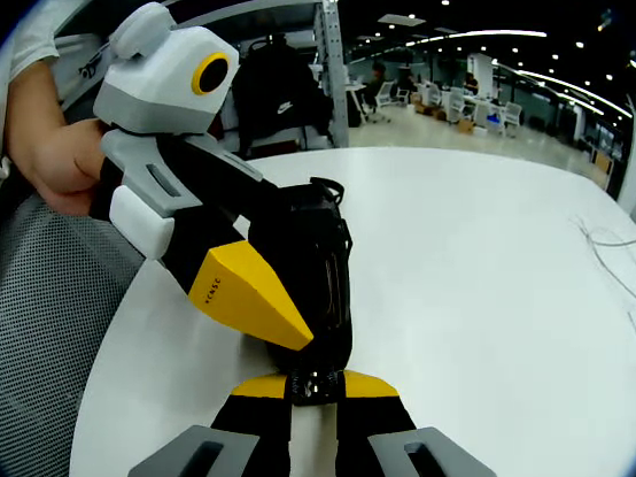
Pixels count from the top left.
The surface at (371, 161) nearer to the lens than the surface at (179, 121)?
No
Compare the depth of the surface at (387, 236) and the blade at (316, 384). Which is farther?
surface at (387, 236)
Pick the nearer of the surface at (396, 310) and the surface at (405, 382).
surface at (405, 382)
Tell me the distance between the camera and the surface at (183, 121). Measure in cm. Just the number.
10.7
